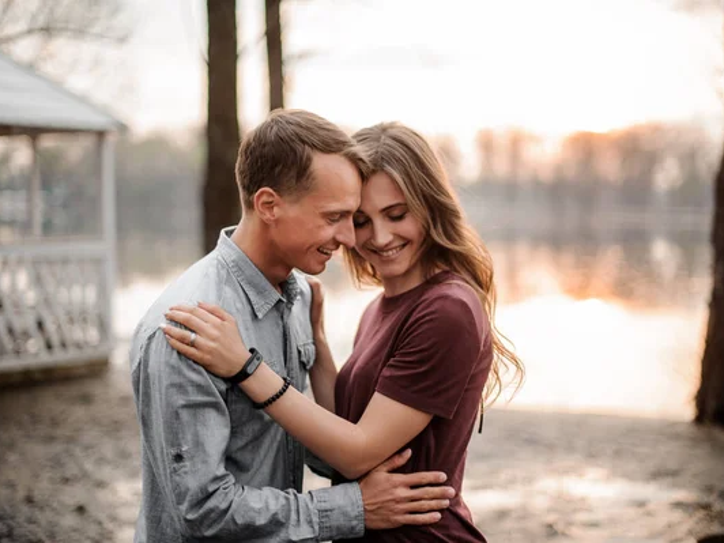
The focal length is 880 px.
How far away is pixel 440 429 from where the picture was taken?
8.89 feet

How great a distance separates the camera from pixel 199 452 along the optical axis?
7.77 feet

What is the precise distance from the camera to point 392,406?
8.60 feet

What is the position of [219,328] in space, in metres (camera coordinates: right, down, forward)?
(-0.40, 0.16, 2.47)

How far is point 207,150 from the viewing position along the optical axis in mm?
8963

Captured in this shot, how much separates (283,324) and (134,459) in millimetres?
5683

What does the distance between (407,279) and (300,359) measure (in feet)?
1.50

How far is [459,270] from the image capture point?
9.78ft

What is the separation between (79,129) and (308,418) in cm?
1086

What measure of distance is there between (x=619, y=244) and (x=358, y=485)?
5419 centimetres

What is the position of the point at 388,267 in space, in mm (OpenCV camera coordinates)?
(89, -14, 2945)

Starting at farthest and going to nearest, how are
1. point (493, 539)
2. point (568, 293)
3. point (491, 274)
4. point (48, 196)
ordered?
point (48, 196), point (568, 293), point (493, 539), point (491, 274)

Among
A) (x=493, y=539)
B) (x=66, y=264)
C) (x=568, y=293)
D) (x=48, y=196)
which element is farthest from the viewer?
(x=48, y=196)

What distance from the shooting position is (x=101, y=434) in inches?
348

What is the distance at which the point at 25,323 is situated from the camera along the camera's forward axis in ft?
41.2

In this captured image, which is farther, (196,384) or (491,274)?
(491,274)

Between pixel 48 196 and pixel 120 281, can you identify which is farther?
pixel 48 196

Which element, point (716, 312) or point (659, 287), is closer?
point (716, 312)

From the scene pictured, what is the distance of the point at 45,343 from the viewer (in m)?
12.6

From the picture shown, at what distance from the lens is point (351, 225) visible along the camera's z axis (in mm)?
2789

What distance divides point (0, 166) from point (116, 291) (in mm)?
9439

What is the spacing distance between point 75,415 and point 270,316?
7683 mm

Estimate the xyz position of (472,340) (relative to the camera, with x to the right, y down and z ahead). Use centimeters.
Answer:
(33, 21, 265)
